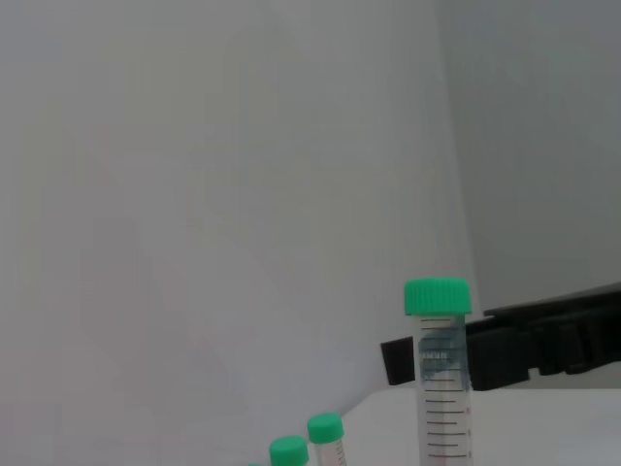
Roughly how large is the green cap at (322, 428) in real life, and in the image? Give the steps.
True span: about 2.0 cm
Opposite edges: (309, 431), (341, 426)
Span in the image = sqrt((341 - 309)^2 + (431 - 426)^2) = 32 px
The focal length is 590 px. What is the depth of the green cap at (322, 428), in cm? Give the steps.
Depth = focal length * true span / span in the image = 590 * 2.0 / 32 = 36.9 cm
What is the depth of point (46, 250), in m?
0.441
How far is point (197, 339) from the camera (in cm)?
54.4
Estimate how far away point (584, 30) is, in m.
0.954
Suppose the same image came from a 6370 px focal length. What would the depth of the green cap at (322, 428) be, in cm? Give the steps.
Depth = focal length * true span / span in the image = 6370 * 2.0 / 32 = 398.1 cm
